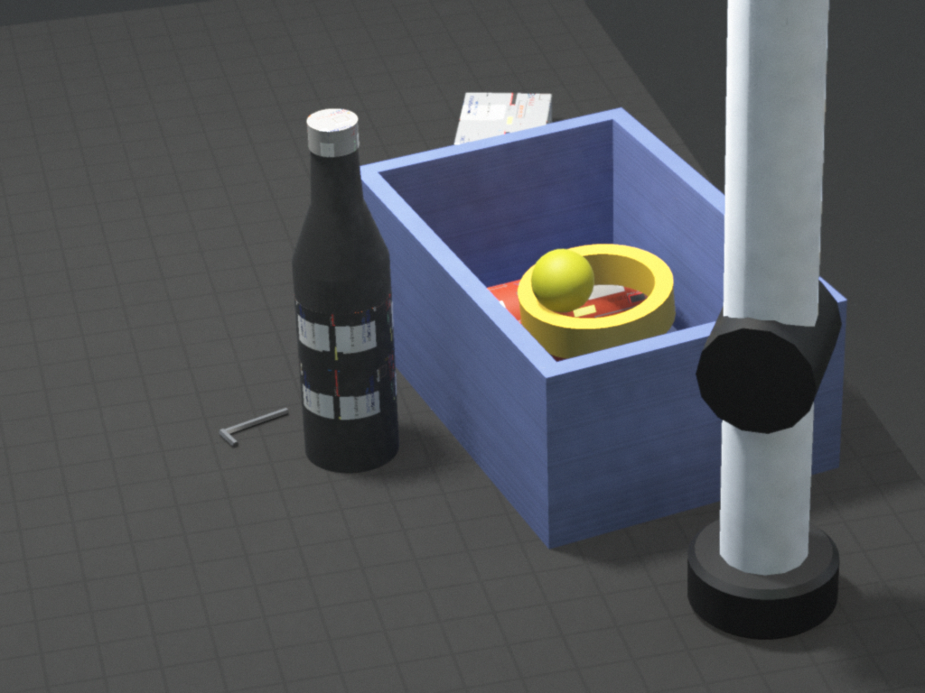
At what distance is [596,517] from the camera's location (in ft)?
5.400

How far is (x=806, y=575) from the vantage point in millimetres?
1551

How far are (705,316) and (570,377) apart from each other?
24.3cm

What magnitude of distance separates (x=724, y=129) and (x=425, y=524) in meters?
2.091

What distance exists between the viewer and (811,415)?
4.976 ft

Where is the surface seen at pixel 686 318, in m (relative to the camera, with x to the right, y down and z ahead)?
(0.150, -0.018, 1.836)

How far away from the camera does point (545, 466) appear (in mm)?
1615

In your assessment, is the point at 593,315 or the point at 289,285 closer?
the point at 593,315

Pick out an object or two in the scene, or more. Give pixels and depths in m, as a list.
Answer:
- hex key (250, 424): 1.768 m
- ball (562, 281): 1.700 m

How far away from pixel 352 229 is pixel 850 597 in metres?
0.366

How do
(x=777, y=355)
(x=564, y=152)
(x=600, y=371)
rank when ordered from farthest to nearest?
(x=564, y=152)
(x=600, y=371)
(x=777, y=355)

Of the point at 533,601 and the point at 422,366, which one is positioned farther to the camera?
the point at 422,366

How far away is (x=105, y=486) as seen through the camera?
5.628 feet

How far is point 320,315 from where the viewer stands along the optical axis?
1.665 meters

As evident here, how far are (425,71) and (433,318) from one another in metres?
0.534

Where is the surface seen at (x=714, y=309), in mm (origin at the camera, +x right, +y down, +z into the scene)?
(165, -24, 1792)

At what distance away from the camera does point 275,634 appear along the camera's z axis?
1576 millimetres

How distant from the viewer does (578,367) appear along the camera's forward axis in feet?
5.215
